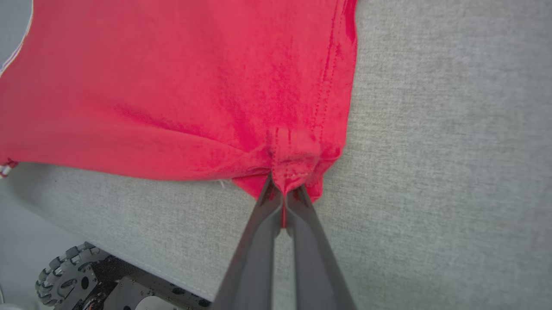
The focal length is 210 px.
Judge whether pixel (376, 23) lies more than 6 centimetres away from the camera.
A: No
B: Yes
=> B: Yes
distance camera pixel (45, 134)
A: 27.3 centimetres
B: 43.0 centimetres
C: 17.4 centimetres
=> C: 17.4 centimetres
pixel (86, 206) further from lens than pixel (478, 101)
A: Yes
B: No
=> A: Yes
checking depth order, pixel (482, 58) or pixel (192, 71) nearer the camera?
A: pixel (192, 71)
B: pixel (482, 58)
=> B: pixel (482, 58)
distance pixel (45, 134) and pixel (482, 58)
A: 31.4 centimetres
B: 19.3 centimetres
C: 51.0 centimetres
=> A: 31.4 centimetres
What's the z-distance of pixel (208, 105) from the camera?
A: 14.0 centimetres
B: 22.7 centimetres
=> A: 14.0 centimetres
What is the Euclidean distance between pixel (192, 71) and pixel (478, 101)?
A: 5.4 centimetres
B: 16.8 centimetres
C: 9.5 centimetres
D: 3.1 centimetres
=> B: 16.8 centimetres
